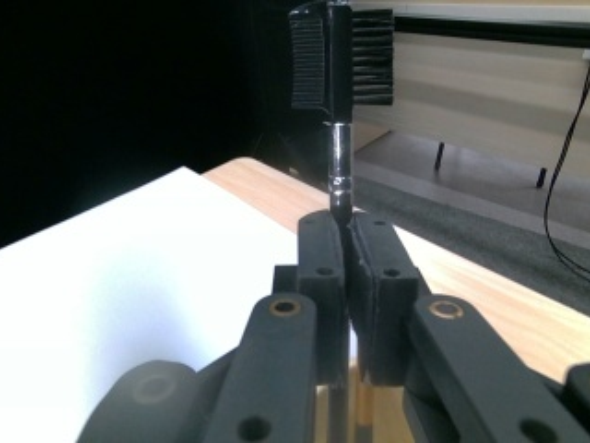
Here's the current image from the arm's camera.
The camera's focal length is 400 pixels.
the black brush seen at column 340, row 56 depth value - 8.4 centimetres
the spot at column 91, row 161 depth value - 81.3 centimetres
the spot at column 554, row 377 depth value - 28.2 centimetres
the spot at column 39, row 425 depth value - 28.0 centimetres
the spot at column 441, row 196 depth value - 161.8 centimetres
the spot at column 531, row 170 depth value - 167.8 centimetres
